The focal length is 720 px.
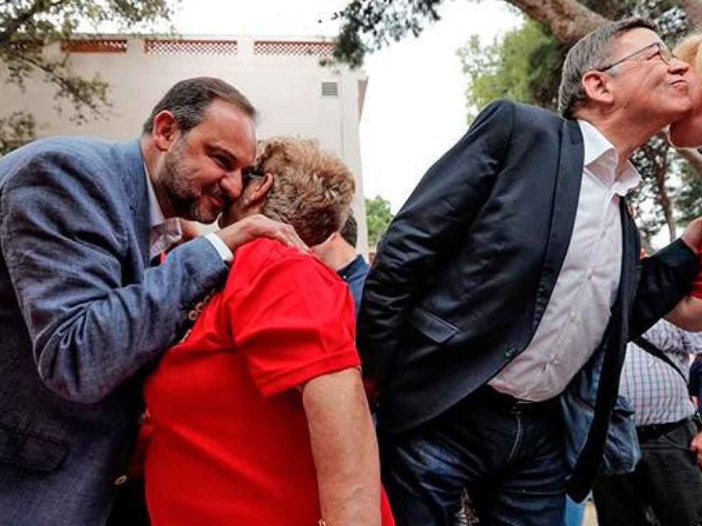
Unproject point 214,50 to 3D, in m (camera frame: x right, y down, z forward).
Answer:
(-3.36, -5.26, 17.94)

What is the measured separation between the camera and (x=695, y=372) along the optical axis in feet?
20.1

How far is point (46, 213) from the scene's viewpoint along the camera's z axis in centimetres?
141

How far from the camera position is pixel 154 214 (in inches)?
68.9

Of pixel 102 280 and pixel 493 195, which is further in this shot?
pixel 493 195

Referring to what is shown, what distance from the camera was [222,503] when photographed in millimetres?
1398

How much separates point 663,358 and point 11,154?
294 cm

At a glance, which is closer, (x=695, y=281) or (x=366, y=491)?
(x=366, y=491)

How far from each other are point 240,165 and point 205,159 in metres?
0.09

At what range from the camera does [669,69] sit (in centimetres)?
201

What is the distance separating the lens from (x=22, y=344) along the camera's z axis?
5.04 ft

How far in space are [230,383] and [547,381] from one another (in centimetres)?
90

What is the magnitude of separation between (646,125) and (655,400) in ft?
6.15

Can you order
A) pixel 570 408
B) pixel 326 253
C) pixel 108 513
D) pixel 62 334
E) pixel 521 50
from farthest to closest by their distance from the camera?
pixel 521 50 → pixel 326 253 → pixel 570 408 → pixel 108 513 → pixel 62 334

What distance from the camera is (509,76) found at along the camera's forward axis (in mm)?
16253

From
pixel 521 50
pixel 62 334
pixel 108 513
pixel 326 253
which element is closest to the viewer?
pixel 62 334

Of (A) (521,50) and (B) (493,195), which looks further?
(A) (521,50)

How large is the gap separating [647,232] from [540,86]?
6886mm

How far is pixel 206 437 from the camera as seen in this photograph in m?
1.42

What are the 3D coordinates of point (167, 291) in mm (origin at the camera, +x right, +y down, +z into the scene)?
(-359, 55, 1429)

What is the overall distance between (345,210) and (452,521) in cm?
87

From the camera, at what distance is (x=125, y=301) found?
1.38 meters

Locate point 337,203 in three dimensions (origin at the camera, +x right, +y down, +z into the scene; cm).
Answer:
(-3, -14, 174)
